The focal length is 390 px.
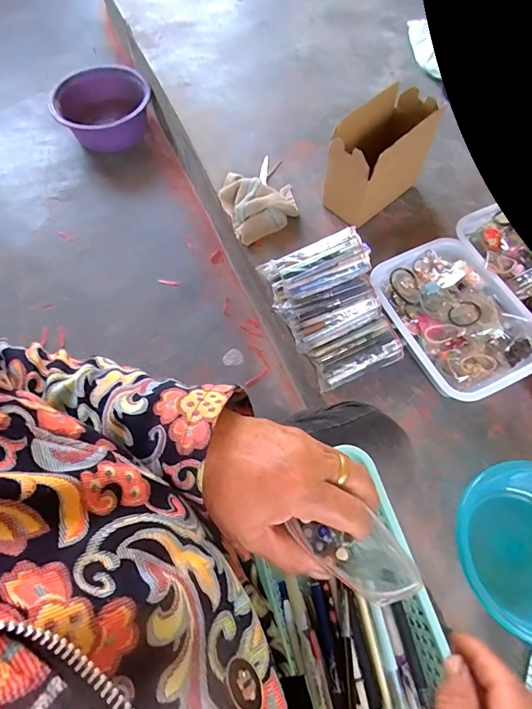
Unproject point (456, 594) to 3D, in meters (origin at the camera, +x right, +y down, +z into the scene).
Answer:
(0.277, 0.349, 0.567)

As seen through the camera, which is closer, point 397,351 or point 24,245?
point 397,351

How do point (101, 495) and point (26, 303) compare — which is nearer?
point (101, 495)

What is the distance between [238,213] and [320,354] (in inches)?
13.88

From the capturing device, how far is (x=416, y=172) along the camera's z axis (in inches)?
32.89

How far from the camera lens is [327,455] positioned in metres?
0.253

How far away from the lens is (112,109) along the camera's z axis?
50.90 inches

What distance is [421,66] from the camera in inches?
40.40

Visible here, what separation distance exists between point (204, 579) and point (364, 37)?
4.685 ft

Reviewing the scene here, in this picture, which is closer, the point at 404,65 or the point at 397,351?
the point at 397,351

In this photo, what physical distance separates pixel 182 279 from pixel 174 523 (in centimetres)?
87.0

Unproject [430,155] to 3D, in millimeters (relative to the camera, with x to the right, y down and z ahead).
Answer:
(375, -454, 888)

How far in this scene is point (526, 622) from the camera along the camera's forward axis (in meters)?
0.521

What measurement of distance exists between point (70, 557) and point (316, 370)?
1.882 ft

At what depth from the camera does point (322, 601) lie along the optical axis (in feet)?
1.138

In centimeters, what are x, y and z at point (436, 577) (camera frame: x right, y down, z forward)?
(25.4, 33.2, 57.9)

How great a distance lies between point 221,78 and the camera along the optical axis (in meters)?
1.028

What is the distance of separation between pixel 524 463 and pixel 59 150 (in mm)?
1398

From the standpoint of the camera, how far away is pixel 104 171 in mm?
1191

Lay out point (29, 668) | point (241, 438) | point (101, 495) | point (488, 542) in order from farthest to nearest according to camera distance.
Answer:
point (488, 542), point (241, 438), point (101, 495), point (29, 668)

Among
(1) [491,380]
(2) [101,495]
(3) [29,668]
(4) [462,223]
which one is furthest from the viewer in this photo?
(4) [462,223]

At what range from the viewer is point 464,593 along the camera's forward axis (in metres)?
0.564

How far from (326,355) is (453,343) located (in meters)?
0.211
